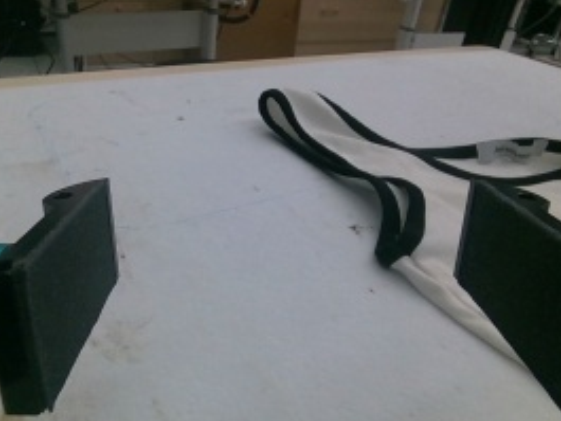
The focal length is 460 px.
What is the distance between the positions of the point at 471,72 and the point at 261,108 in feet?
1.033

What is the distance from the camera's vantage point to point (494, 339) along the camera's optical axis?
0.598 ft

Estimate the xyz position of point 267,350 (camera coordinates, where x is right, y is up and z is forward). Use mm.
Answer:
(-5, -49, 162)

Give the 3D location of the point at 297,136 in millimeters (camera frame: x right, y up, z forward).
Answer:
(11, 50, 309)

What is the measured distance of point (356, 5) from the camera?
2567mm

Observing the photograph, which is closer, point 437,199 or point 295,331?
point 295,331

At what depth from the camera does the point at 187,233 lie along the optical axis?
210 mm

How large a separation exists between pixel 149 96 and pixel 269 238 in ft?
0.625

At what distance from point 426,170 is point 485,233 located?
209 millimetres

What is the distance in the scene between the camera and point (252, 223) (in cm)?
22.5

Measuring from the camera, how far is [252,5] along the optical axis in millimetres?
2093

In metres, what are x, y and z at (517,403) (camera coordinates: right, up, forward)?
(0.079, -0.064, 0.161)

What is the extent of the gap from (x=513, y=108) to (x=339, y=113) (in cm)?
19.6

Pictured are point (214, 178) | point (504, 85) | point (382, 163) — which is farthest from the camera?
point (504, 85)

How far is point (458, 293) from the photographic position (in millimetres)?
201

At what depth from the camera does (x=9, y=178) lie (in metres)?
0.226

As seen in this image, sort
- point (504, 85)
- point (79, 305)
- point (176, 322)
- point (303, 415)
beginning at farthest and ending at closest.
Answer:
point (504, 85) → point (176, 322) → point (303, 415) → point (79, 305)

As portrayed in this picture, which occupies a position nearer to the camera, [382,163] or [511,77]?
[382,163]

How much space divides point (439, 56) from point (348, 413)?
52.6cm

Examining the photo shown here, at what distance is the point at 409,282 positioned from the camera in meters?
0.205

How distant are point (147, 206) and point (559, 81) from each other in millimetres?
523

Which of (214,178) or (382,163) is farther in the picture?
(382,163)

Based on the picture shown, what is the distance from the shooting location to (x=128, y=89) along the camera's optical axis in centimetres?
35.2
